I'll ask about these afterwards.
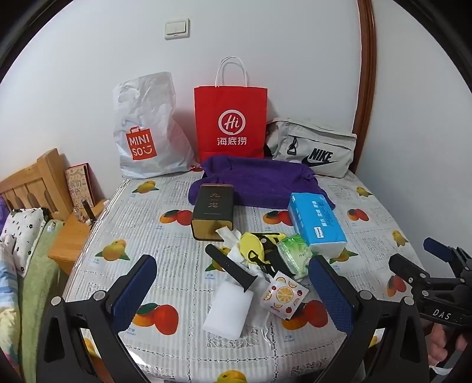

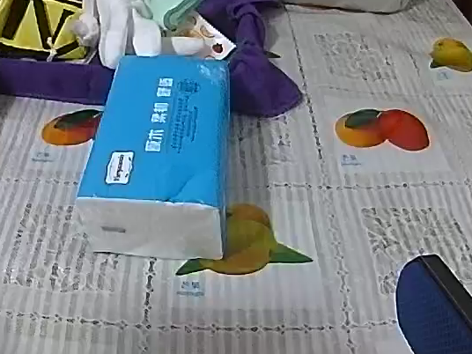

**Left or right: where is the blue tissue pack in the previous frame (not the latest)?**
Right.

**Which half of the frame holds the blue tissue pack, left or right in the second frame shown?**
Left.

